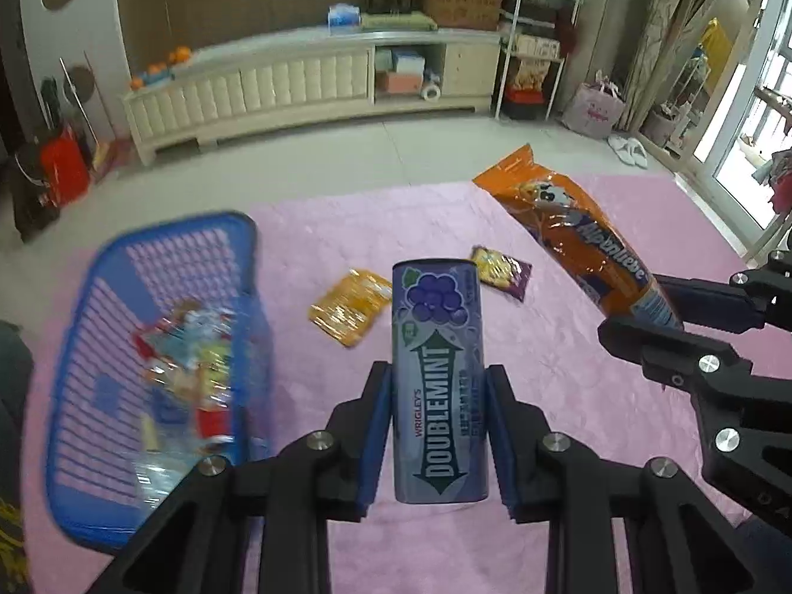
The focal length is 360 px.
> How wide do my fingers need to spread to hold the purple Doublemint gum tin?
1.1 inches
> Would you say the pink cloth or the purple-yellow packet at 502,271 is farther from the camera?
the purple-yellow packet
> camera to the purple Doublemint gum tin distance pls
4.2 inches
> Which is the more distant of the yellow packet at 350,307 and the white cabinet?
the white cabinet
